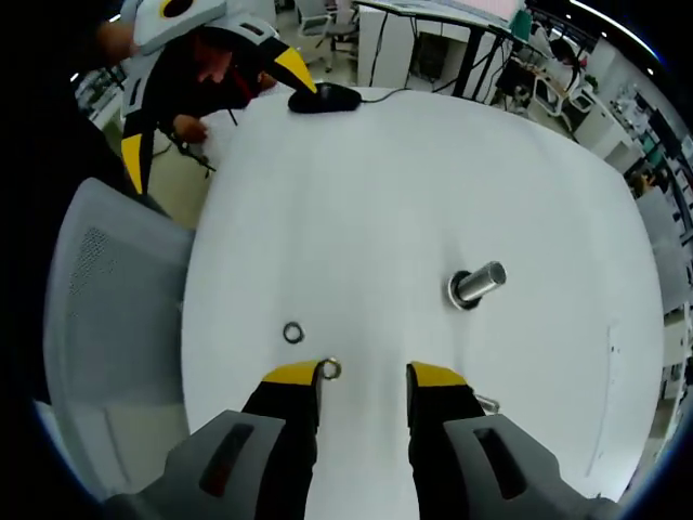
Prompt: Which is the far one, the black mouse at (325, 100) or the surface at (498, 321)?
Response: The black mouse at (325, 100).

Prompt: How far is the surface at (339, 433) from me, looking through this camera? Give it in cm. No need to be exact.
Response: 15cm.

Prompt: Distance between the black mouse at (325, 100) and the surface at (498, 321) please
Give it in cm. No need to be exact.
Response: 35cm.

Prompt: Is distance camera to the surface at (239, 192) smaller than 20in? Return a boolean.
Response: True

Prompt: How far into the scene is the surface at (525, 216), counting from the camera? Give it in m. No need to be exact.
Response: 0.23m.

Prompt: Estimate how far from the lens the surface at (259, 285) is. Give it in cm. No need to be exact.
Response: 20cm.

